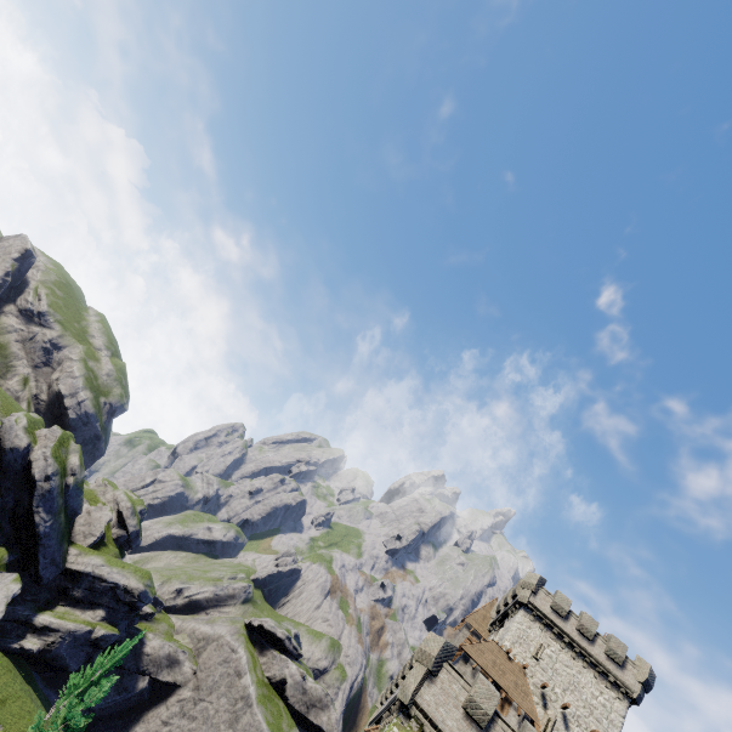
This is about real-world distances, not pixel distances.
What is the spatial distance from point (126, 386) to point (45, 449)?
124ft

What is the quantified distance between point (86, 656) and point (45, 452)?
82.2ft

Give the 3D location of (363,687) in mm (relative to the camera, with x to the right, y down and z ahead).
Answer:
(-574, 64804, 79062)

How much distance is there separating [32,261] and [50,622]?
58024mm

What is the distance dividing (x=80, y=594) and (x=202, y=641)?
66.1 ft

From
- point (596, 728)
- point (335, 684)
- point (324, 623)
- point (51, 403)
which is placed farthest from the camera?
point (324, 623)

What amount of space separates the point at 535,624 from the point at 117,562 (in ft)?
159

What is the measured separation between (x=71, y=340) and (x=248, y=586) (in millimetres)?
55188

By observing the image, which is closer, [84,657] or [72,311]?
[84,657]

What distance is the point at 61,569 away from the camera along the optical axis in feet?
146

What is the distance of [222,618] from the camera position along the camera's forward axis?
62.6 metres

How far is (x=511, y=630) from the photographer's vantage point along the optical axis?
118 feet

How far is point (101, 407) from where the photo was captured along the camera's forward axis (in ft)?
226

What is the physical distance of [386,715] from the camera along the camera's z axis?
83.8 ft

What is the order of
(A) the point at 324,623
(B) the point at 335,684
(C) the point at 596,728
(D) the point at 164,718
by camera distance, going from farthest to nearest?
(A) the point at 324,623, (B) the point at 335,684, (D) the point at 164,718, (C) the point at 596,728

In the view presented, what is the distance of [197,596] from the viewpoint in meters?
65.6

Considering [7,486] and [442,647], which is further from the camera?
[7,486]

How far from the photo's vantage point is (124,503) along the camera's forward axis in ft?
185

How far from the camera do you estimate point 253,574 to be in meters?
79.7

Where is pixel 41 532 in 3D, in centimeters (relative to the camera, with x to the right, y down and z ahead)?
(-3529, 1807, 4204)

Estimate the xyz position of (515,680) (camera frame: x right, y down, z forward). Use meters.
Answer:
(12.09, 25.51, 31.99)

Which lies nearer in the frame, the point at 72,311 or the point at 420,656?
the point at 420,656

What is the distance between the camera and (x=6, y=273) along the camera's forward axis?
2477 inches
